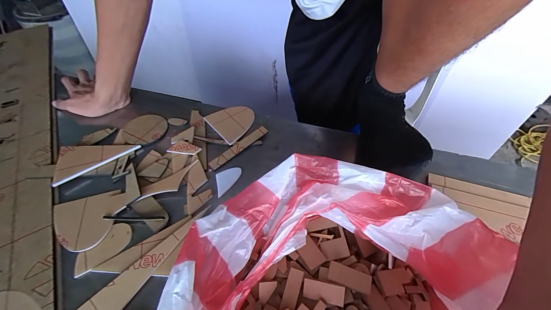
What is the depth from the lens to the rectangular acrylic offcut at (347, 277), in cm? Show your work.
Opposite edges: (328, 269), (370, 286)
Real size across the view ≈ 4.5 cm
Size in the image = √((370 - 328)² + (286 - 269)²) = 45 px
Focal length ≈ 240 px
Distance from the camera = focal length · real size / size in the image = 240 · 4.5 / 45 = 24.0 cm
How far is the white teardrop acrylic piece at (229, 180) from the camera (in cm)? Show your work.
Opposite edges: (217, 193), (242, 169)
Real size across the view ≈ 4.9 cm
Size in the image = √((242 - 217)² + (193 - 169)²) = 35 px
Distance from the camera = focal length · real size / size in the image = 240 · 4.9 / 35 = 33.6 cm
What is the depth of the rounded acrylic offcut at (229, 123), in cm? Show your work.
Opposite edges: (222, 138), (251, 109)
Real size across the view ≈ 7.1 cm
Size in the image = √((251 - 222)² + (138 - 109)²) = 41 px
Distance from the camera = focal length · real size / size in the image = 240 · 7.1 / 41 = 41.6 cm
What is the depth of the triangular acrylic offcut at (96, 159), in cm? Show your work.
Opposite edges: (52, 183), (141, 145)
Real size across the view ≈ 14.4 cm
Size in the image = √((141 - 52)² + (183 - 145)²) = 97 px
Distance from the camera = focal length · real size / size in the image = 240 · 14.4 / 97 = 35.6 cm
